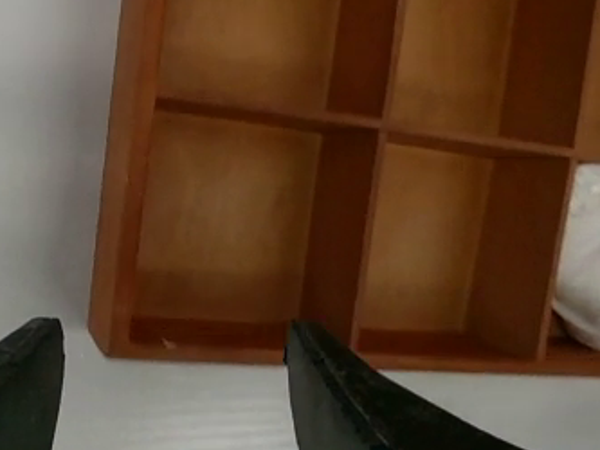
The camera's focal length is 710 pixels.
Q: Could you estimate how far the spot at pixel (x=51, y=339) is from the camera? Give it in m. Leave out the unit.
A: 0.133
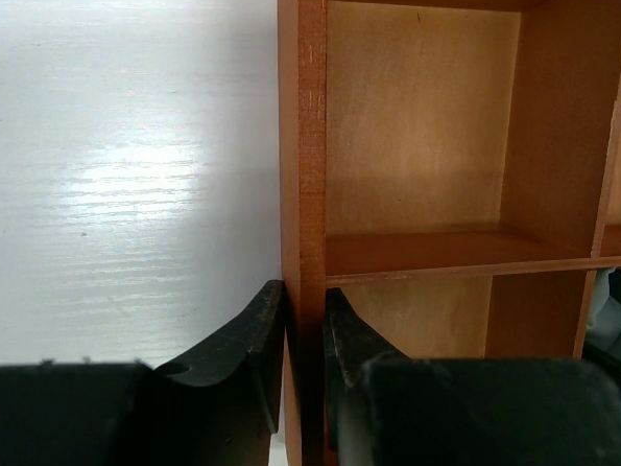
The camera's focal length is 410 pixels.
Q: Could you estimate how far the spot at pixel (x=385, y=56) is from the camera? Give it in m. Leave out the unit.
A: 0.134
